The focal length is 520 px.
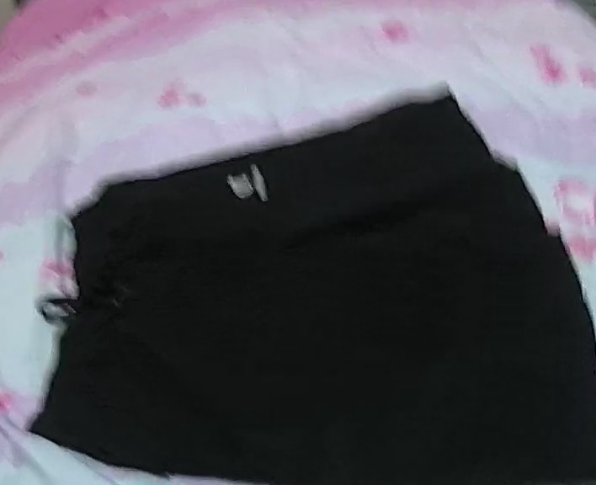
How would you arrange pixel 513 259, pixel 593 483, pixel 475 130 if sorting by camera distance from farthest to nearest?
pixel 475 130
pixel 513 259
pixel 593 483

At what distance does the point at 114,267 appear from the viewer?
537 millimetres

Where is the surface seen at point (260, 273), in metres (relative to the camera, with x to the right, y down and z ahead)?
(-0.035, 0.028, 0.484)

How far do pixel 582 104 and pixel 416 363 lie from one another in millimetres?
481

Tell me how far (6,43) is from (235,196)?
1385 mm

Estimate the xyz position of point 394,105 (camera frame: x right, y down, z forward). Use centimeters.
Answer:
(12.0, -18.2, 65.5)

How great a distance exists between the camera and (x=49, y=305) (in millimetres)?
555

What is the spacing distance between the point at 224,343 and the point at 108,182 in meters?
0.341

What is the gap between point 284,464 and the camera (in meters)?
0.355

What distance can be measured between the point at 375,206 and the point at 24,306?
0.425 metres

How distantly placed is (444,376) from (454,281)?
9.7cm

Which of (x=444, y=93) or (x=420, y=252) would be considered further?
(x=444, y=93)

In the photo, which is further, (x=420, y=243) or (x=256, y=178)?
(x=256, y=178)

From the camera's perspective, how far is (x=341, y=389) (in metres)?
0.391

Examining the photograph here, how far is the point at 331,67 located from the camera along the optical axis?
77.5 centimetres

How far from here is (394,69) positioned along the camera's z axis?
0.735m

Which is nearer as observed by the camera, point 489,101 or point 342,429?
point 342,429

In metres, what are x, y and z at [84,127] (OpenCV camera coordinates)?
(-0.358, -0.208, 0.816)

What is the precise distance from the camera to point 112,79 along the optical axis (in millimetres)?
938

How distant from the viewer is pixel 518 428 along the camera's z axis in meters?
0.339

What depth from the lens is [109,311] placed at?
499mm

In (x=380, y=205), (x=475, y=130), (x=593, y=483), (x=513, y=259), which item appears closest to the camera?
(x=593, y=483)

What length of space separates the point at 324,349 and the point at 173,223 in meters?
0.243
